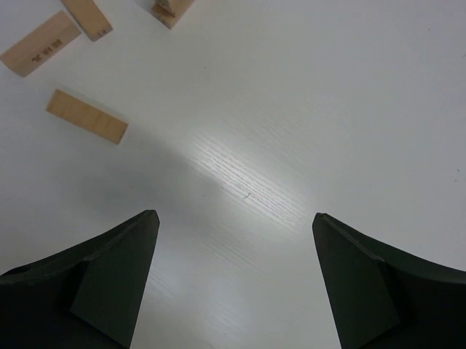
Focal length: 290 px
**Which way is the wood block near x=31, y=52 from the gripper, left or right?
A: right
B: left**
B: left

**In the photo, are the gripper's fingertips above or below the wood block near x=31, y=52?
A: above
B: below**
B: below

